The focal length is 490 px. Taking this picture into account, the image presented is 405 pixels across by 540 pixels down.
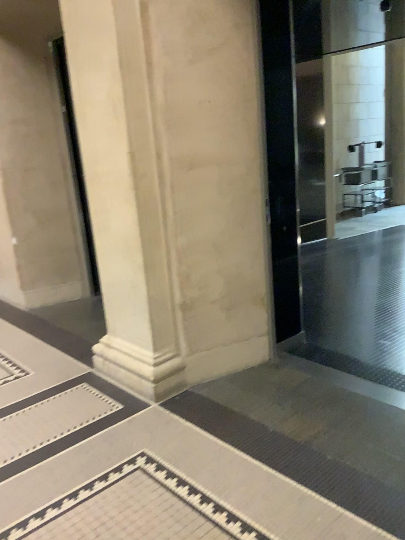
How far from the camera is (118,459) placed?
2.44m

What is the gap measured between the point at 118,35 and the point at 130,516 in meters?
2.34

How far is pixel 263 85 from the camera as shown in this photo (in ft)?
9.72

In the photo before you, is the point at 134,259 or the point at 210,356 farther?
the point at 210,356

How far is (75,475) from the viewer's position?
2.35 m

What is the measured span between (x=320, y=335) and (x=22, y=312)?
2.88m

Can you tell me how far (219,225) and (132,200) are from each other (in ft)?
1.83

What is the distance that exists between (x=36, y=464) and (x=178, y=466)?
0.73 metres

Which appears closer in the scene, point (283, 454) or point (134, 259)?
point (283, 454)

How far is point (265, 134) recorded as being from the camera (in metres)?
3.03

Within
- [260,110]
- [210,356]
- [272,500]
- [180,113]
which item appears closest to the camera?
[272,500]

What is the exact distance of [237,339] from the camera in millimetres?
3249

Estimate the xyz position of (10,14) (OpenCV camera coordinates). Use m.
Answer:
(-1.61, -2.15, 4.07)

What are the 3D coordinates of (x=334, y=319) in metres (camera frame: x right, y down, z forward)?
(1.00, 0.37, 3.73)

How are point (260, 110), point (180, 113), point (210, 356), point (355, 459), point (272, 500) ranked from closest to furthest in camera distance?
point (272, 500), point (355, 459), point (180, 113), point (260, 110), point (210, 356)

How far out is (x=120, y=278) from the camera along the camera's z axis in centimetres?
310

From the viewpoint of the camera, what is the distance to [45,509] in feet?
7.03

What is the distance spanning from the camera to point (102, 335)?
3965 millimetres

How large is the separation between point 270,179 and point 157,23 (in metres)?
1.12

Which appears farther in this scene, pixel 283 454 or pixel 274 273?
pixel 274 273

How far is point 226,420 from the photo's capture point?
8.86 feet

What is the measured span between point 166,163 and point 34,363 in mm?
1874

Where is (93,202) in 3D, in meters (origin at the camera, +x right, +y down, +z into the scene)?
(-0.72, -0.45, 3.22)
